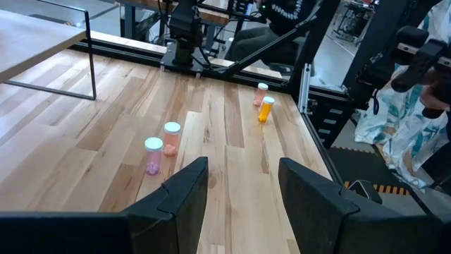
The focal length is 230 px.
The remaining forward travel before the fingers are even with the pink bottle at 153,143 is 21.8 cm.
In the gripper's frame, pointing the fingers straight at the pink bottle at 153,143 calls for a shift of 12.1 cm left and 8.2 cm down.
